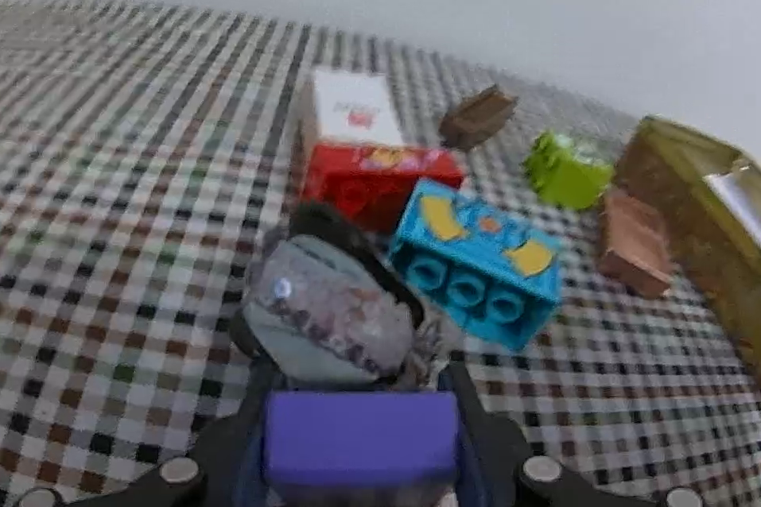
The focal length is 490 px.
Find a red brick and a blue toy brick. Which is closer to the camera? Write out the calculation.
Red brick: pixel (374, 180), depth: about 18.1 cm
Blue toy brick: pixel (474, 268), depth: about 15.9 cm
Comparison: 15.9 < 18.1
Closer to the camera: blue toy brick
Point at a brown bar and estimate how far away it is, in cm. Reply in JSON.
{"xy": [479, 117], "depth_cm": 28.6}
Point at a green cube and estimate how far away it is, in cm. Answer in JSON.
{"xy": [566, 170], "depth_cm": 24.5}
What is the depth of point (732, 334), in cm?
22.1
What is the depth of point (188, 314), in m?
0.15
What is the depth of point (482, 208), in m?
0.18
